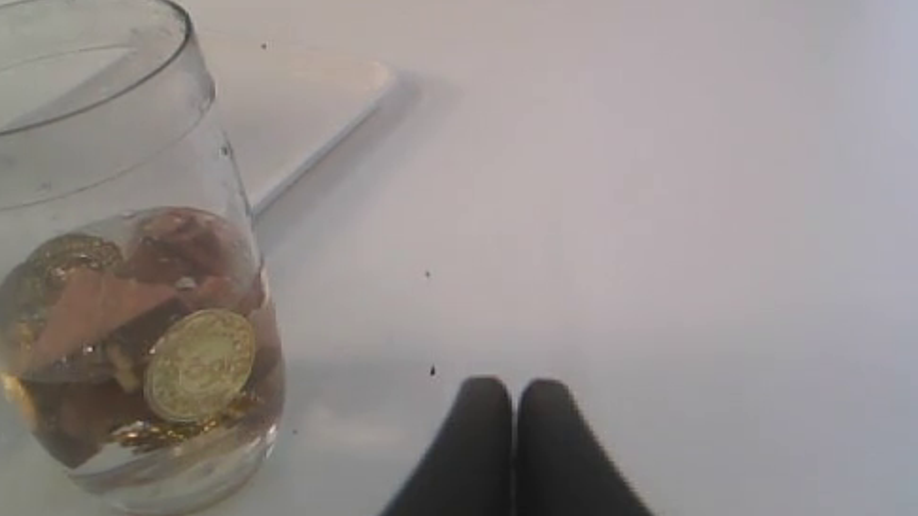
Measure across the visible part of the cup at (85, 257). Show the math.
Actual size ≈ 15.9 cm
Endpoints: (13, 5), (160, 515)
Size in pixels = √((160 − 13)² + (515 − 5)²) = 531 px
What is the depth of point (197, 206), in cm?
24.8
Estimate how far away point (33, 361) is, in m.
0.242
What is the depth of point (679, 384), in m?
0.331
